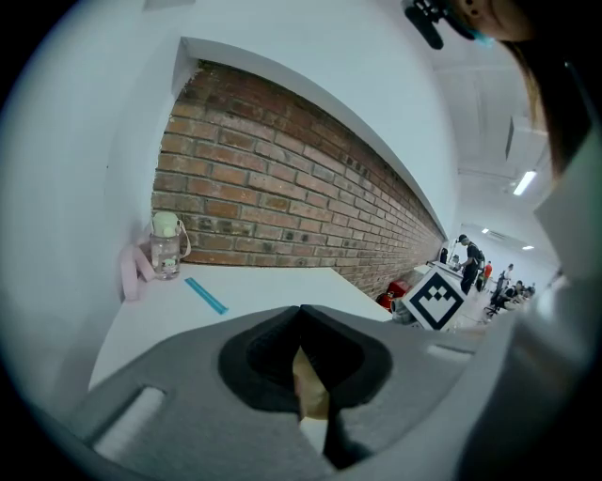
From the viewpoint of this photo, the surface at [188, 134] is 308 mm away.
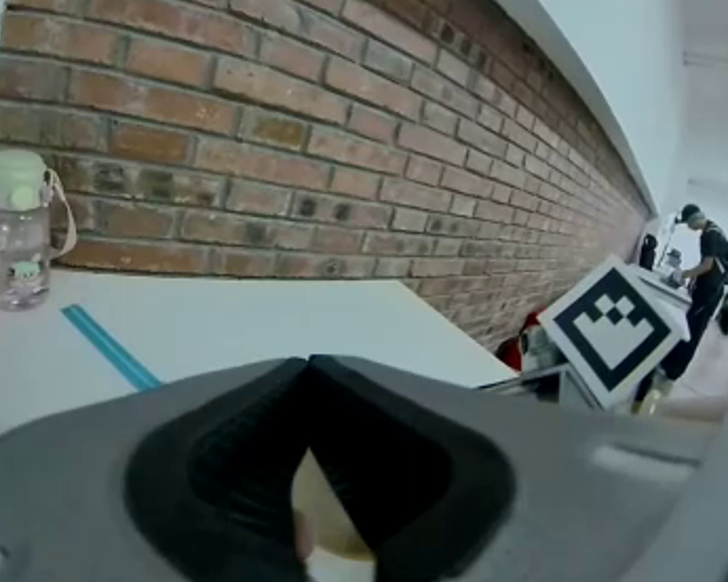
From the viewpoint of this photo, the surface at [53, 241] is 301 mm away.
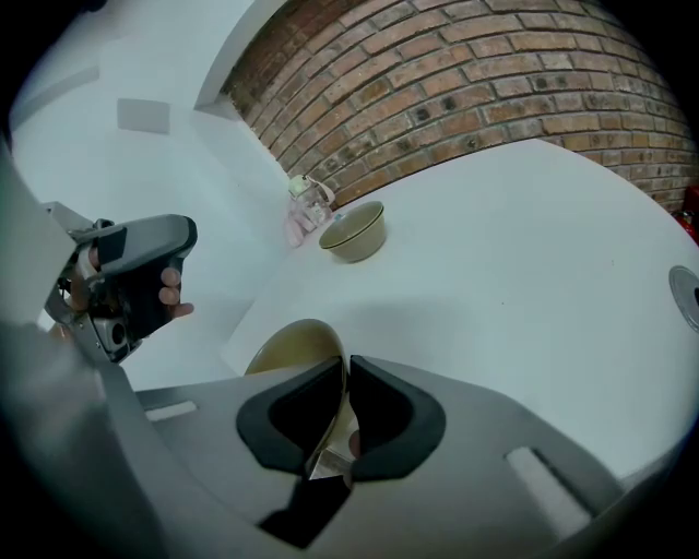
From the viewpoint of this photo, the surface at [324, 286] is 273 mm away.
